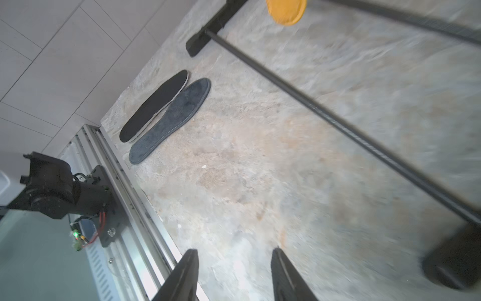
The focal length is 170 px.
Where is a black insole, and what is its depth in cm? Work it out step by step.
Location: (169, 89)
Opposite edges: (120, 139), (187, 71)
Size in the image = √((187 - 120)² + (139 - 71)²) = 95 px
True size ≈ 24.7 cm
Distance = focal length × true size / size in the image = 170 × 24.7 / 95 = 44.2 cm
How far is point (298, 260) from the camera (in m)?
0.227
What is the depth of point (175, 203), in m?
0.333
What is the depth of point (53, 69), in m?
0.464
